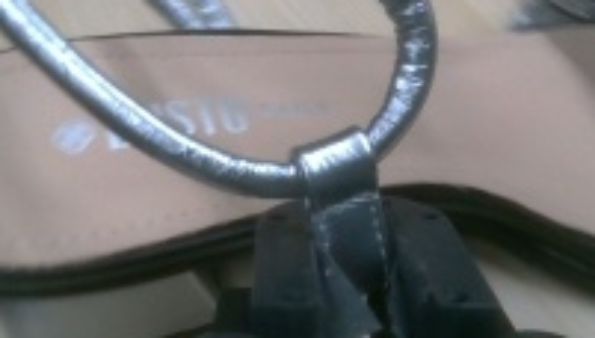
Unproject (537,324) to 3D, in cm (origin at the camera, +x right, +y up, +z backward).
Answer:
(6.0, -3.9, -16.1)

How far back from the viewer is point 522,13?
216 mm

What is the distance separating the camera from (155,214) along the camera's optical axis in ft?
0.40

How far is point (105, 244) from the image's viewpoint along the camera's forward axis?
129 millimetres

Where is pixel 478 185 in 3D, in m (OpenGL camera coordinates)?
(0.044, -0.004, -0.157)

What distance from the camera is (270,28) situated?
0.21 meters

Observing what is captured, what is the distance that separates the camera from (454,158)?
160 millimetres

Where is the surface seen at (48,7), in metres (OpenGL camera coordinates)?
(-0.079, 0.051, -0.205)

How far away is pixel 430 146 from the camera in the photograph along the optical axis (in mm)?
161

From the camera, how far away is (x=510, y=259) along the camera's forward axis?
0.559 feet

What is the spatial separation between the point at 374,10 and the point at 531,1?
2.06 inches

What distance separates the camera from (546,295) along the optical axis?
0.17 metres

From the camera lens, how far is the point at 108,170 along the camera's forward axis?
137 millimetres
